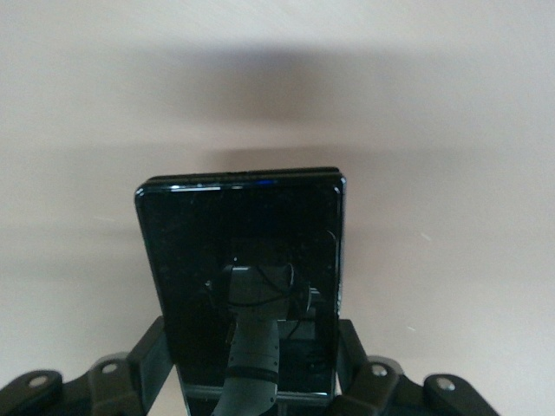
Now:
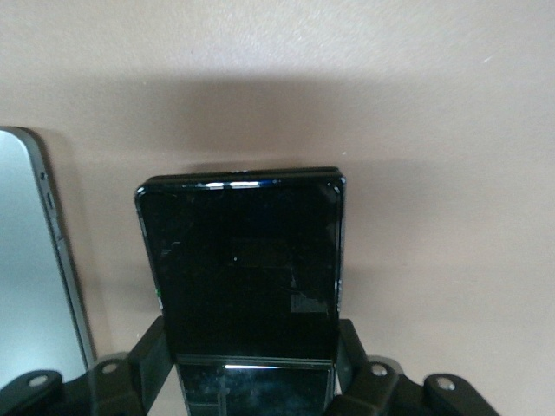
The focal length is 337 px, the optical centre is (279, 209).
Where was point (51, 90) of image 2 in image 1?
out of view
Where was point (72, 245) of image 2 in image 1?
out of view
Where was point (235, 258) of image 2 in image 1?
moved
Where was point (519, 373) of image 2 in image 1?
[60, 337]
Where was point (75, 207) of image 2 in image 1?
out of view
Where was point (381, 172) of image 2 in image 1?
out of view
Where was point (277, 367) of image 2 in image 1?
out of view
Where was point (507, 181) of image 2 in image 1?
out of view
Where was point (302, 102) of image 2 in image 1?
out of view
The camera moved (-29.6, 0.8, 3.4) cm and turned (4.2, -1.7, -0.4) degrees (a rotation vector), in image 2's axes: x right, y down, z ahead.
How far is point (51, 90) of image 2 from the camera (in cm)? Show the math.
Match in image 1: out of view, so can't triangulate
Estimated depth: about 14.3 cm
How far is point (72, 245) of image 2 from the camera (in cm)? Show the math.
Match in image 1: out of view, so can't triangulate
Estimated depth: about 17.2 cm
